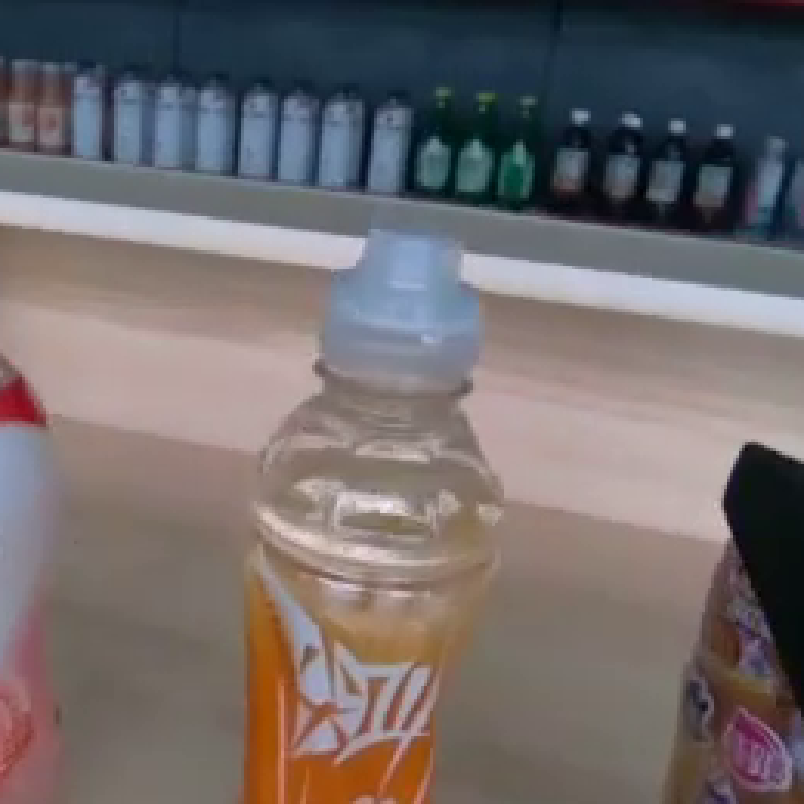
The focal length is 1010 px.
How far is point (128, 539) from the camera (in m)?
0.521
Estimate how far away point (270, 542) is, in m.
0.257
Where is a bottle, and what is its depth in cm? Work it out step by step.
Location: (375, 483)
Endpoints: (249, 596), (470, 623)
Size in pixels = √((470 − 249)² + (623 − 596)²) = 223 px
True size ≈ 5.9 cm
Depth = focal length × true size ÷ size in pixels = 1010 × 5.9 ÷ 223 = 26.7 cm
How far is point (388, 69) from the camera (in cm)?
211.4
